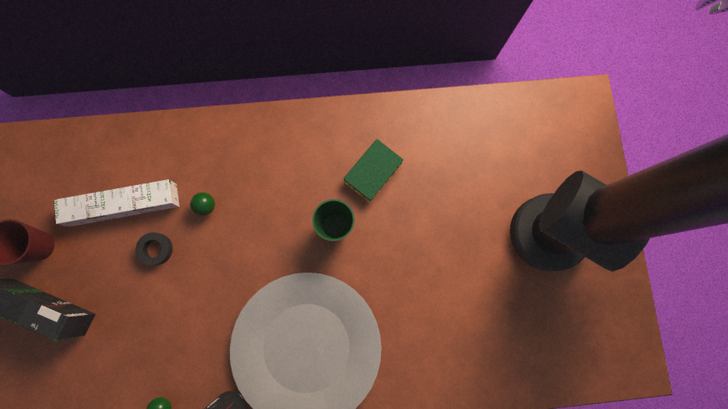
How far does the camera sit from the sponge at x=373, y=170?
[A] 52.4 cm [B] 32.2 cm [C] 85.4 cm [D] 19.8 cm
C
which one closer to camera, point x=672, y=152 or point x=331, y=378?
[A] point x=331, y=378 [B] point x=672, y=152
A
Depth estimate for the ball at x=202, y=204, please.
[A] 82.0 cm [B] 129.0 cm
A
